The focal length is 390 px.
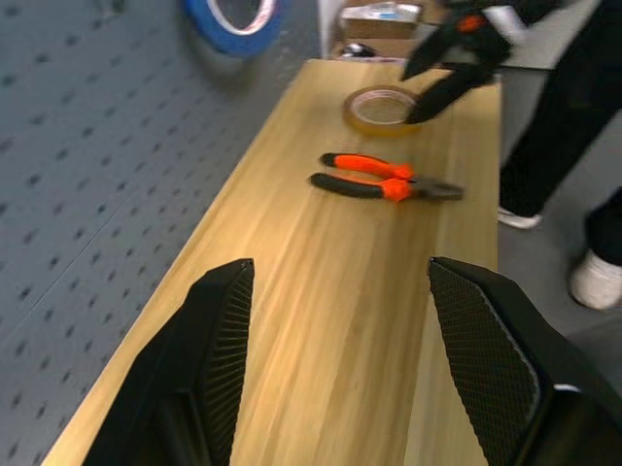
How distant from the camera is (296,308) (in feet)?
1.017

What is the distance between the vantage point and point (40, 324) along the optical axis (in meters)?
0.232

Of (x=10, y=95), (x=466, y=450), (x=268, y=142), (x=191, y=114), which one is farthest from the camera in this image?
(x=268, y=142)

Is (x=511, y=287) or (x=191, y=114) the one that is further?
(x=191, y=114)

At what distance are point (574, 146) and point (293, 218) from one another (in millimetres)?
869

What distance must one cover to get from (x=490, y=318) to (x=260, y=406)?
0.232 metres

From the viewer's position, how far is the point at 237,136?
0.407 metres

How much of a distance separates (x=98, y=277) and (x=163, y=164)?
0.100 meters

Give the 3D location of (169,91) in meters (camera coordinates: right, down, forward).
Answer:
(-0.110, -0.111, 0.296)

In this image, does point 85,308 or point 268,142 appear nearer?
point 85,308

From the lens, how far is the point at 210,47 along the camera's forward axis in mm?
331

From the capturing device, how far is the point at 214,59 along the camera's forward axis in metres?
0.341

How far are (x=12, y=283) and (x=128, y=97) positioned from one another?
0.138 meters

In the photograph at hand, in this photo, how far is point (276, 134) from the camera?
1.476 feet

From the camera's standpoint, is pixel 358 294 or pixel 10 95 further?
pixel 358 294

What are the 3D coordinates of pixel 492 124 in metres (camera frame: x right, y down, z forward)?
(0.213, -0.130, 0.446)

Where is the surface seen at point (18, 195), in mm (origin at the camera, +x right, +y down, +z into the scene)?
(-158, -21, 204)

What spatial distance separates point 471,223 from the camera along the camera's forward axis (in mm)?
354

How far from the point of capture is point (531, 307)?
0.071 meters

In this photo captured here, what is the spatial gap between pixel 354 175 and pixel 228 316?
342 mm

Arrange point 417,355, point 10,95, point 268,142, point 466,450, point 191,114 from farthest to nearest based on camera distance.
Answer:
point 268,142 > point 191,114 > point 417,355 > point 466,450 > point 10,95

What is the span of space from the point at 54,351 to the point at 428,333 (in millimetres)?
259

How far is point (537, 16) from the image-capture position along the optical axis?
11.42 inches
